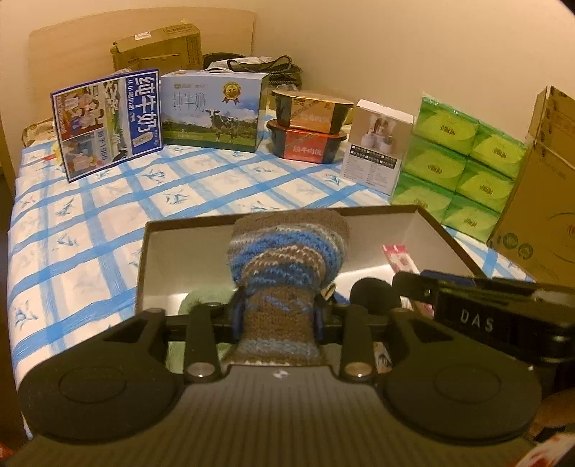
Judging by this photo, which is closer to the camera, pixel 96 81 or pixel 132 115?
pixel 96 81

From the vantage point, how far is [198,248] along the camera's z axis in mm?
269

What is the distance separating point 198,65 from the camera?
110.2 cm

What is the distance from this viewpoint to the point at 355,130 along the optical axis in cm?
55.3

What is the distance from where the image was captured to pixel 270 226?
15.8 cm

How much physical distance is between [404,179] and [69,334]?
64.0 cm

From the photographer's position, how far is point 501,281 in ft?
0.472

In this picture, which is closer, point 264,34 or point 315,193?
point 315,193

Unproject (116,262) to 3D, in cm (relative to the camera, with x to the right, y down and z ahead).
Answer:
(-23.8, 5.0, 33.5)

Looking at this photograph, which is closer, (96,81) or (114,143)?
(96,81)

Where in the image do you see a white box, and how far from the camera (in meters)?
(377,143), 0.543 meters

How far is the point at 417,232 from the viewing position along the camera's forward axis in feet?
1.116

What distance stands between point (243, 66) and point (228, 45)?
1.384 ft

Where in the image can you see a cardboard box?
[539, 200]

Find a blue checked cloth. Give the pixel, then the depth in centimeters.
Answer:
[90, 234], 36.9 centimeters

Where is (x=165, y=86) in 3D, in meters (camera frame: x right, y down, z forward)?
(-0.300, -0.369, 0.583)

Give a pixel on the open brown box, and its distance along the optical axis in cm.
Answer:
(142, 259), 20.4 cm

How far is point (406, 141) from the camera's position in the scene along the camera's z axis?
0.509 meters

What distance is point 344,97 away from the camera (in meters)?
1.185

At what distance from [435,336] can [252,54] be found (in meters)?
1.839

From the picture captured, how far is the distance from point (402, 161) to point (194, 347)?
564 millimetres
